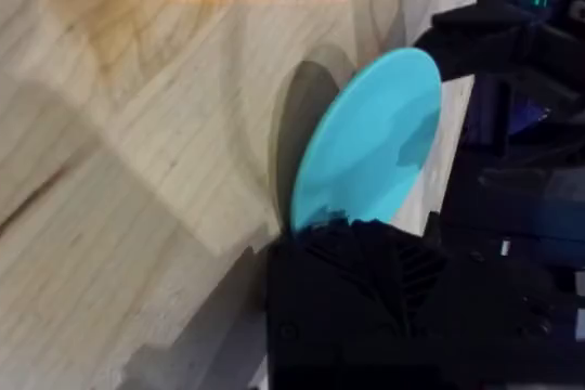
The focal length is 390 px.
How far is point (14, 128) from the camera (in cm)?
7.8
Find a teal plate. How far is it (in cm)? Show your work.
Location: (371, 144)
Endpoints: (335, 216), (418, 50)
Size in the image = sqrt((418 - 335)^2 + (216 - 50)^2) = 186 px
True size ≈ 8.2 cm
Depth = focal length * true size / size in the image = 390 * 8.2 / 186 = 17.2 cm
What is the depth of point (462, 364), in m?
0.102
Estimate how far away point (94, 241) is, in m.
0.096
